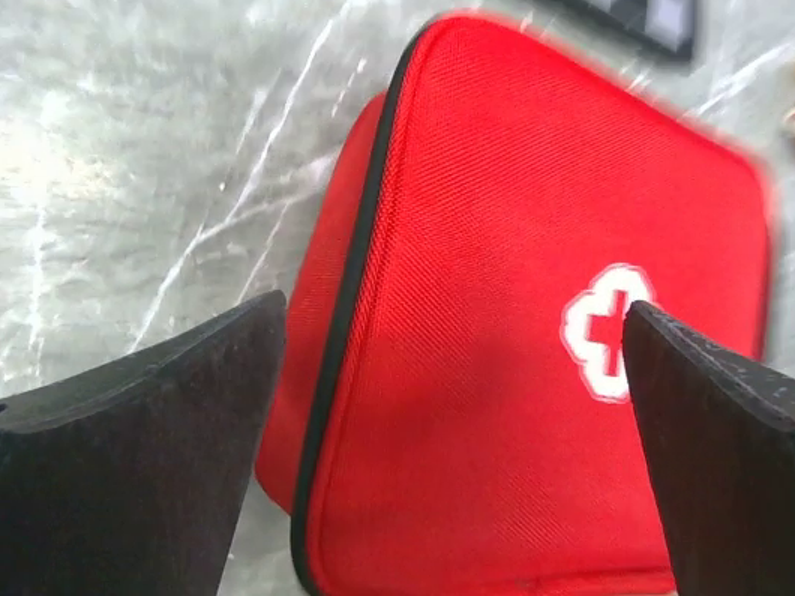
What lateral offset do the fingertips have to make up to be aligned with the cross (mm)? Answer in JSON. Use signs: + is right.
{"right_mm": 61}
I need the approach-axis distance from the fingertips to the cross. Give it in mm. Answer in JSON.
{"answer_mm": 54}
